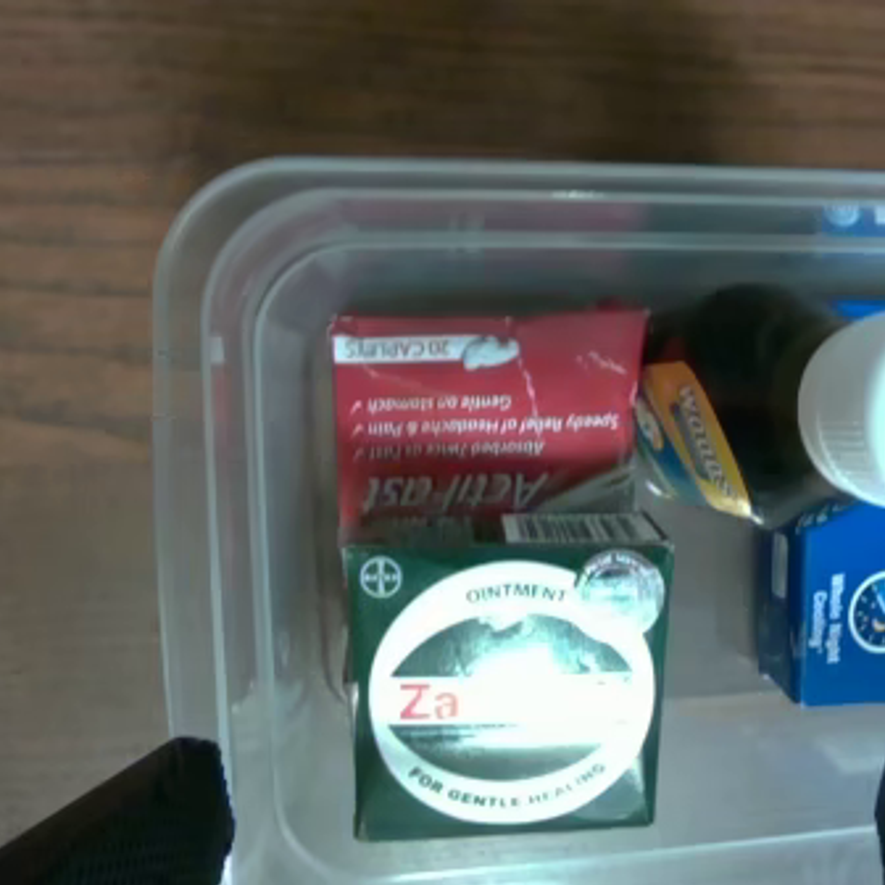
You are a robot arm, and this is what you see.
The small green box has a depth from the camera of 16.4 cm.
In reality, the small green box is 5.9 cm wide.
